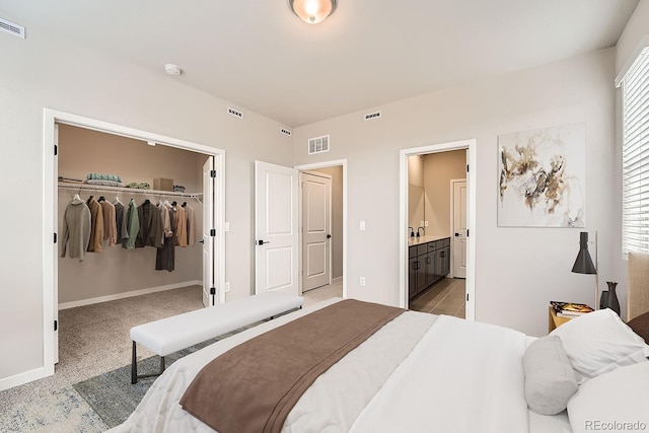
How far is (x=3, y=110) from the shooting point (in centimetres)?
214

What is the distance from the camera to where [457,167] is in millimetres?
6082

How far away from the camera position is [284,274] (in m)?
4.34

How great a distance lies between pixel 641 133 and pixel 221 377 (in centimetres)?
295

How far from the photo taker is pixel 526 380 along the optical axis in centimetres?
111

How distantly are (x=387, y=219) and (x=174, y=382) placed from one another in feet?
9.67

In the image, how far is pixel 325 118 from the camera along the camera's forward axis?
4285 mm

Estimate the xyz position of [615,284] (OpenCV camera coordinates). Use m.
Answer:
(1.97, 0.46, 1.99)

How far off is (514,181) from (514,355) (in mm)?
2093

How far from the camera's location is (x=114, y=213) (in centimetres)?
416

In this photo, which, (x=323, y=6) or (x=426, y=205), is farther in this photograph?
(x=426, y=205)

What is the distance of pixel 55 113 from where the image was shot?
238cm

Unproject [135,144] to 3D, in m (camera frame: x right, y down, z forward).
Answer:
(-3.09, -1.18, 4.81)

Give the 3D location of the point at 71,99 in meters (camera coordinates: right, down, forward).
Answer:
(-2.13, -0.98, 2.47)

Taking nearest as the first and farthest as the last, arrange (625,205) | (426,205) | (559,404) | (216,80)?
(559,404), (625,205), (216,80), (426,205)

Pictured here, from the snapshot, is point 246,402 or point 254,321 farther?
point 254,321

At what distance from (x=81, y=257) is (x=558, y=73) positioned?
18.7ft

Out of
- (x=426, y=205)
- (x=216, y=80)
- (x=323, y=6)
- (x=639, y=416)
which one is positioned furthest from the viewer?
(x=426, y=205)

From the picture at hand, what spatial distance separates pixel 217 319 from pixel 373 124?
3.00 meters

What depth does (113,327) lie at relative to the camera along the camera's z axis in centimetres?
333

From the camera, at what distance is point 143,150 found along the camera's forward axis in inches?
194

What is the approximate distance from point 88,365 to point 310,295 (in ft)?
9.41

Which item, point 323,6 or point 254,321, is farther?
point 254,321
